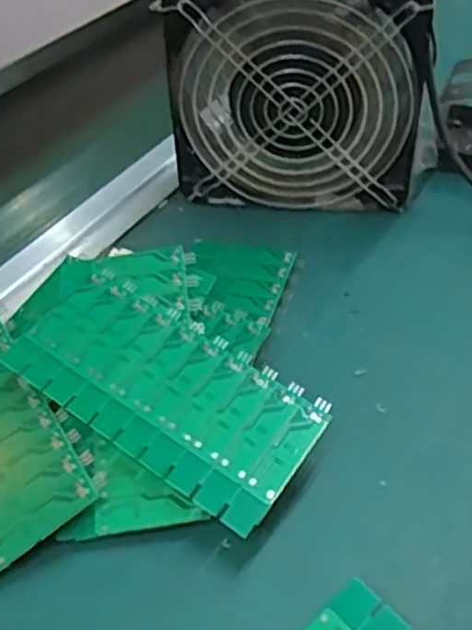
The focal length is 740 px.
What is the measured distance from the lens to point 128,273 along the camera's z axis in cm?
37.3

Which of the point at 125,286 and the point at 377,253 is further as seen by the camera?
the point at 377,253

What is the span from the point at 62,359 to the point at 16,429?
3.6cm

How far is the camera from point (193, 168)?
47.3 cm

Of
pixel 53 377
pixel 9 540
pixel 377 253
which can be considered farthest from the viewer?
pixel 377 253

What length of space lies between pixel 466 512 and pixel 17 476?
18.8cm

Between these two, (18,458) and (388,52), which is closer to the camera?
(18,458)

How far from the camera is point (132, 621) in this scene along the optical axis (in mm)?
287

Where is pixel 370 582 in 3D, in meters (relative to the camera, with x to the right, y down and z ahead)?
(0.052, 0.102, 0.291)

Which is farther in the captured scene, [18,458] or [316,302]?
[316,302]

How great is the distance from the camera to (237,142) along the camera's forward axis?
1.479 feet

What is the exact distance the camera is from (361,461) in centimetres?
33.0

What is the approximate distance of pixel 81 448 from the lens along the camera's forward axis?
32.3 cm

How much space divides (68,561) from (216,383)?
92mm

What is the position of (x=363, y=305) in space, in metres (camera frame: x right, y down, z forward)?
(0.071, -0.006, 0.411)

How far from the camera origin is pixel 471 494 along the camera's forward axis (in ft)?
1.047

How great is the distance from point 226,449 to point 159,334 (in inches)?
2.56

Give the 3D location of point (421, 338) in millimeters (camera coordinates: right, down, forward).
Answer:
(99, 12, 392)

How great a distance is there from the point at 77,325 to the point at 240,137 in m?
0.171

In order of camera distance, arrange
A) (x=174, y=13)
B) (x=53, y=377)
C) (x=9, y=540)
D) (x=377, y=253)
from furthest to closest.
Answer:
(x=377, y=253), (x=174, y=13), (x=53, y=377), (x=9, y=540)

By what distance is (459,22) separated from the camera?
73.7 cm

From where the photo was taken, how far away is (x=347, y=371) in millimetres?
375

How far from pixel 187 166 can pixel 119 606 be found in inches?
10.89
